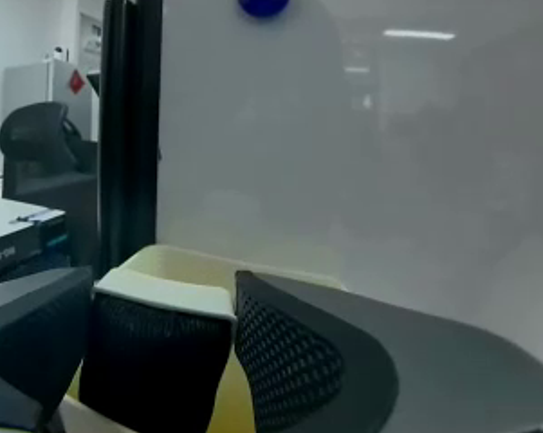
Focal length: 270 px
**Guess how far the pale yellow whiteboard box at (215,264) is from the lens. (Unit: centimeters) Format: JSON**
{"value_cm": 17}

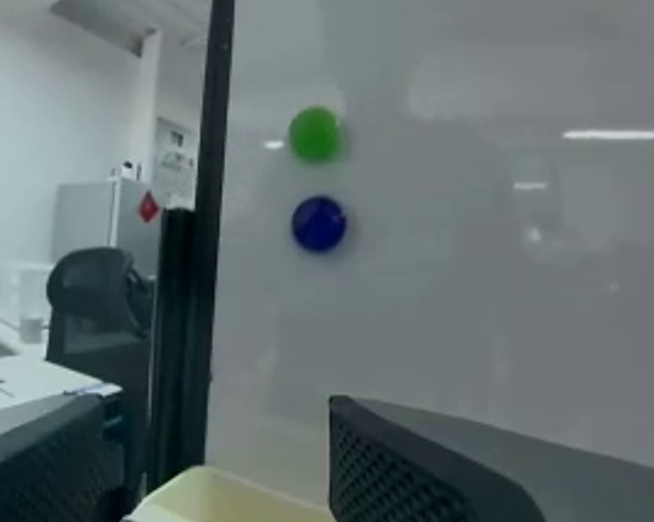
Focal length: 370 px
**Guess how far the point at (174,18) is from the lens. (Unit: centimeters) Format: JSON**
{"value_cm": 242}

